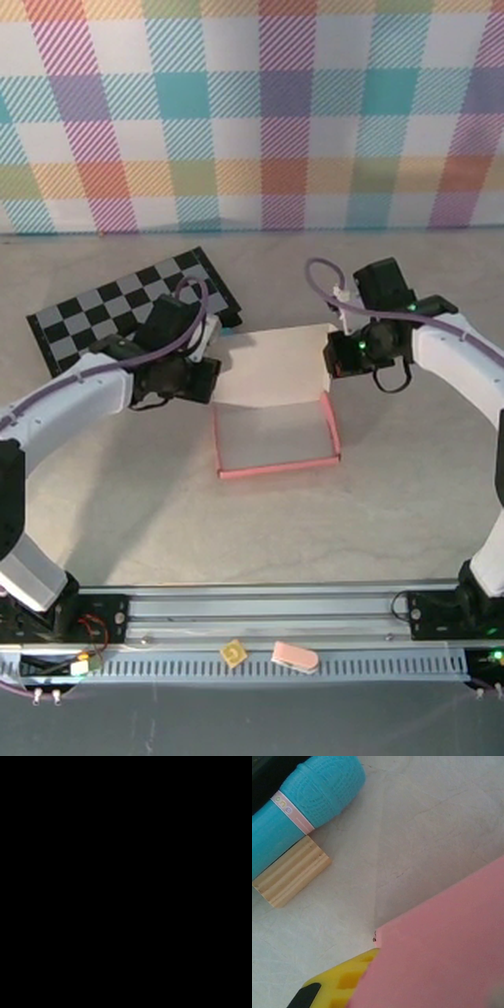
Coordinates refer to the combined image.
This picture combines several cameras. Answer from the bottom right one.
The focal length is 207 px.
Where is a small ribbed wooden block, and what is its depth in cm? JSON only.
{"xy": [289, 879], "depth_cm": 16.7}
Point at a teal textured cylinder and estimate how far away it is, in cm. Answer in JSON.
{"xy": [297, 814], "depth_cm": 14.9}
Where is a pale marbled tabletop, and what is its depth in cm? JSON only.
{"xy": [439, 819], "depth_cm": 20.6}
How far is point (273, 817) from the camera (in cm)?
14.7
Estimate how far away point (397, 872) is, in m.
0.196
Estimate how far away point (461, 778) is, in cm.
21.3
